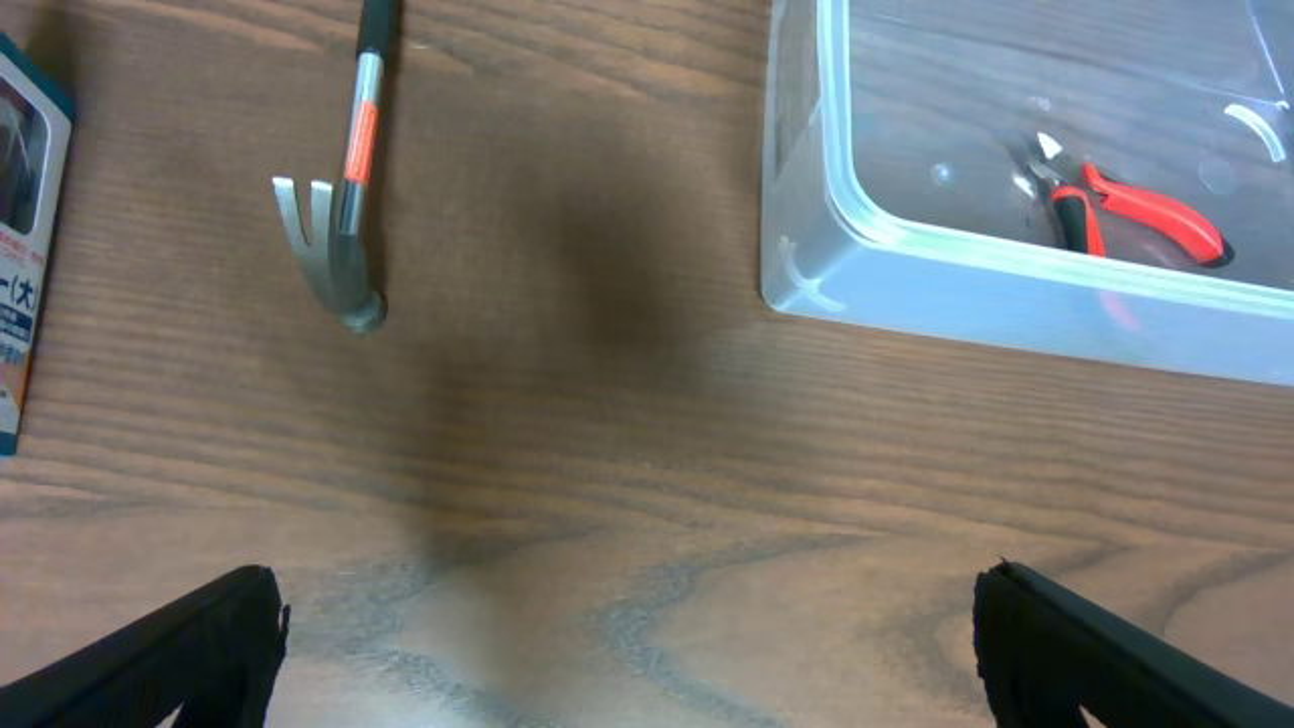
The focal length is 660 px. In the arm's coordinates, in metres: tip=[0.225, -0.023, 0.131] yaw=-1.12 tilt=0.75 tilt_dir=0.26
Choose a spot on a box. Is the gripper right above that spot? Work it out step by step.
Box: pixel (33, 102)
Spot straight below the gripper: (573, 570)
Error right in the image ≈ -0.193 m
Error up in the image ≈ 0.152 m
Image right, in the arm's axes = (cos(yaw), sin(yaw)) = (cos(-1.12), sin(-1.12)) = (0.436, -0.900)
Image up, in the arm's axes = (-sin(yaw), cos(yaw)) = (0.900, 0.436)
Move = error right × image right + error up × image up = -0.193 × (0.436, -0.900) + 0.152 × (0.900, 0.436) = (0.053, 0.240) m
Target = tip + move = (0.225, -0.023) + (0.053, 0.240) = (0.278, 0.217) m
Length of the move = √(0.053² + 0.240²) = 0.246 m
Lined up (within 0.02 m)? 0.246 ≥ 0.02, so no
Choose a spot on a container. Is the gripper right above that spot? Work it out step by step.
Container: pixel (914, 245)
Spot straight below the gripper: (573, 570)
Error right in the image ≈ 0.081 m
Error up in the image ≈ 0.087 m
Image right, in the arm's axes = (cos(yaw), sin(yaw)) = (cos(-1.12), sin(-1.12)) = (0.436, -0.900)
Image up, in the arm's axes = (-sin(yaw), cos(yaw)) = (0.900, 0.436)
Move = error right × image right + error up × image up = 0.081 × (0.436, -0.900) + 0.087 × (0.900, 0.436) = (0.114, -0.035) m
Target = tip + move = (0.225, -0.023) + (0.114, -0.035) = (0.339, -0.058) m
Length of the move = √(0.114² + (-0.035)²) = 0.119 m
Lined up (within 0.02 m)? 0.119 ≥ 0.02, so no
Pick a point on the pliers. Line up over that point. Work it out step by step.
Pliers: pixel (1062, 174)
Spot straight below the gripper: (573, 570)
Error right in the image ≈ 0.227 m
Error up in the image ≈ 0.184 m
Image right, in the arm's axes = (cos(yaw), sin(yaw)) = (cos(-1.12), sin(-1.12)) = (0.436, -0.900)
Image up, in the arm's axes = (-sin(yaw), cos(yaw)) = (0.900, 0.436)
Move = error right × image right + error up × image up = 0.227 × (0.436, -0.900) + 0.184 × (0.900, 0.436) = (0.265, -0.124) m
Target = tip + move = (0.225, -0.023) + (0.265, -0.124) = (0.490, -0.147) m
Length of the move = √(0.265² + (-0.124)²) = 0.293 m
Lined up to begin with (within 0.02 m)? 0.293 ≥ 0.02, so no
